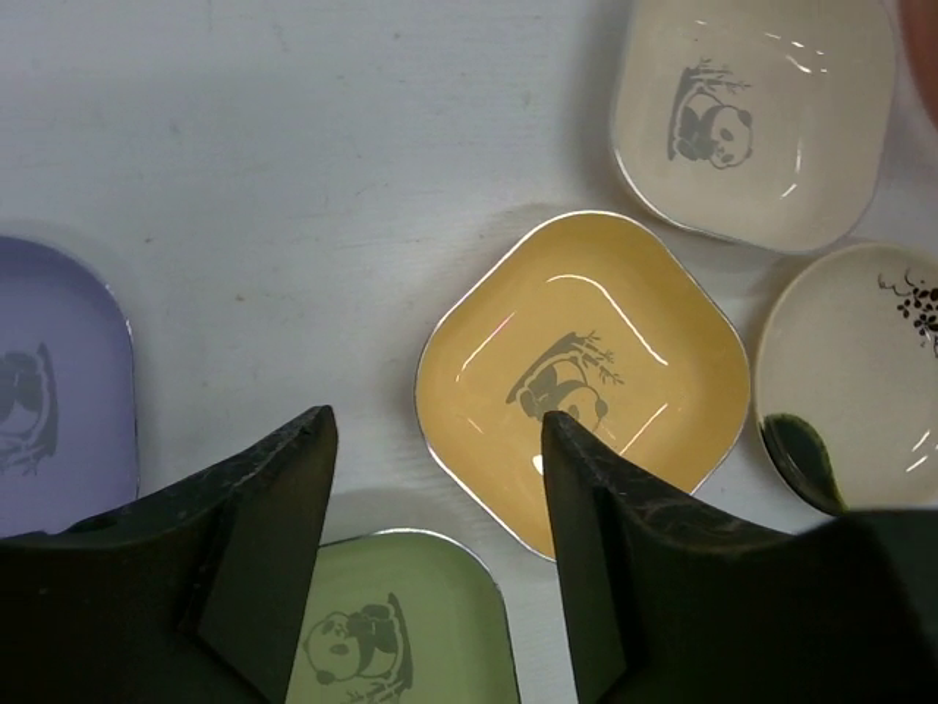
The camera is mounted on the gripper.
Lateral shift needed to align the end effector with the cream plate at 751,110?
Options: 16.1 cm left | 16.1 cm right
16.1 cm right

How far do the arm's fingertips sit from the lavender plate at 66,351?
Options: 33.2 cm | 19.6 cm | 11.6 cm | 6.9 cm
19.6 cm

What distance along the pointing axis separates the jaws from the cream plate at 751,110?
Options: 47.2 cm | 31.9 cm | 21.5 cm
21.5 cm

